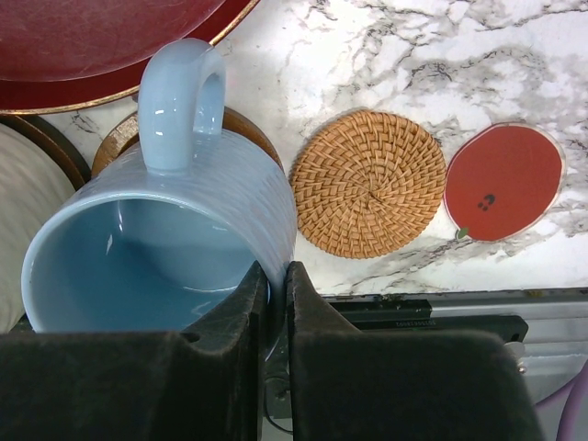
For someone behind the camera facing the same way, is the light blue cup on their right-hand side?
no

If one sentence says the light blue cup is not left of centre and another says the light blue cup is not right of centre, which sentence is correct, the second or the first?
the second

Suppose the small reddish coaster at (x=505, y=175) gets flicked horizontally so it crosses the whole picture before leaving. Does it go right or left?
left

